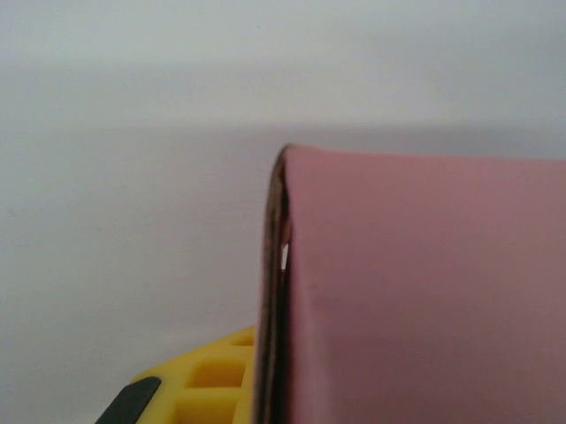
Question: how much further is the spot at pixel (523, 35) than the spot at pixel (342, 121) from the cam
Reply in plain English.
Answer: With the spot at pixel (342, 121) set to zero depth, the spot at pixel (523, 35) sits at 8.2 centimeters.

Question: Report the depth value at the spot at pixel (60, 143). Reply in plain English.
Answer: Along the camera's viewing axis, the spot at pixel (60, 143) is 19.0 centimeters out.

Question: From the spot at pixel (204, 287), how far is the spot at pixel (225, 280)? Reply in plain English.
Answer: From the spot at pixel (204, 287) to the spot at pixel (225, 280) it is 1.1 centimeters.

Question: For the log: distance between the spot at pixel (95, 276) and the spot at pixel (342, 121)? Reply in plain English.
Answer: The distance of the spot at pixel (95, 276) from the spot at pixel (342, 121) is about 17.6 centimeters.

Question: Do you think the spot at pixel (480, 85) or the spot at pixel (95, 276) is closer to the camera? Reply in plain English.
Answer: From the camera's viewpoint, the closer of the spot at pixel (480, 85) and the spot at pixel (95, 276) is the spot at pixel (95, 276).

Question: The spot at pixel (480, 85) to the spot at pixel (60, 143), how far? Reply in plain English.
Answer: A straight line from the spot at pixel (480, 85) to the spot at pixel (60, 143) would be 30.6 centimeters long.

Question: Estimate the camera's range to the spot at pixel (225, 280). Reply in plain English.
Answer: Seen from the camera, the spot at pixel (225, 280) lies at a depth of 18.2 centimeters.

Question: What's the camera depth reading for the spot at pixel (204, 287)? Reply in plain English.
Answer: The z-distance from the camera to the spot at pixel (204, 287) is 17.8 centimeters.

